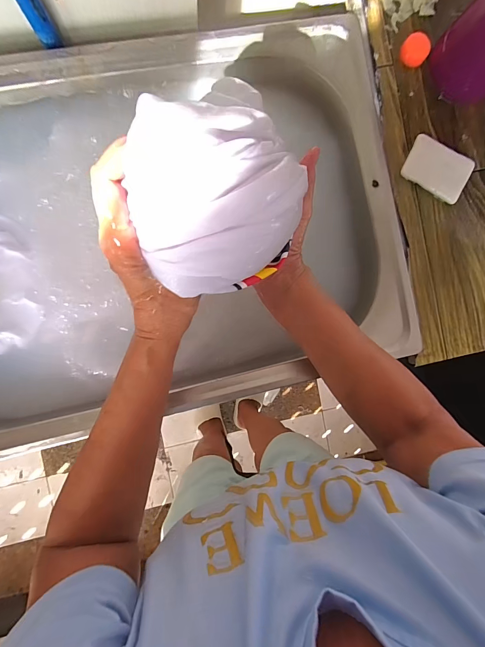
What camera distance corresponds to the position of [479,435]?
0.748m

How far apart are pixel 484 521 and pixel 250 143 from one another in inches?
10.20

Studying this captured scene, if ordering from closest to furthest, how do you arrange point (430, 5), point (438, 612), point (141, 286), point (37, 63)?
point (438, 612), point (141, 286), point (37, 63), point (430, 5)

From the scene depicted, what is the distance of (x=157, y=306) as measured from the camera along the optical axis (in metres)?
0.227

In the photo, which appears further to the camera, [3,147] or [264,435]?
[264,435]

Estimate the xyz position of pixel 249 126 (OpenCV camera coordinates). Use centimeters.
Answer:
(0.4, -13.0, 21.7)

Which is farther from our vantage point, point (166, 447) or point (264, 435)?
point (166, 447)

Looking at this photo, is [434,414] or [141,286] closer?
[141,286]

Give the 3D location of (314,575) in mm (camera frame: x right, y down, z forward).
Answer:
(39, 135, 178)

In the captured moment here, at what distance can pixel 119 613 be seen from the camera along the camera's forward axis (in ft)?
0.644

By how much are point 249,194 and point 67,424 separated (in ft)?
1.033

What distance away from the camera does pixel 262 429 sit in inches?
37.44

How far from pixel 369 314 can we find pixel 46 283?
1.257ft

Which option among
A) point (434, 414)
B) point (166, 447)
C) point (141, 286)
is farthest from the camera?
point (166, 447)

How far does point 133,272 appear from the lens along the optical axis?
0.218 meters

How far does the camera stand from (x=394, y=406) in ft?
1.017

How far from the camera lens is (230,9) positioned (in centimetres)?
44.6

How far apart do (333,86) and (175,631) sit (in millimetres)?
499

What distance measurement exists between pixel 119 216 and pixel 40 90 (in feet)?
0.930

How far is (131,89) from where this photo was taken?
378 mm

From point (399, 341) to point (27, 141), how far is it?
19.24 inches

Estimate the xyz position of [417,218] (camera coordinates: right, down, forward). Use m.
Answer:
(0.212, -0.127, 0.399)

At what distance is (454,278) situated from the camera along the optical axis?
40.9cm
